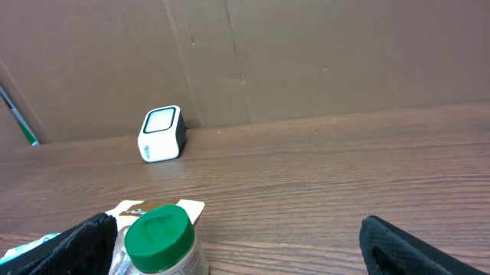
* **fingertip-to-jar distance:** 16.1 centimeters
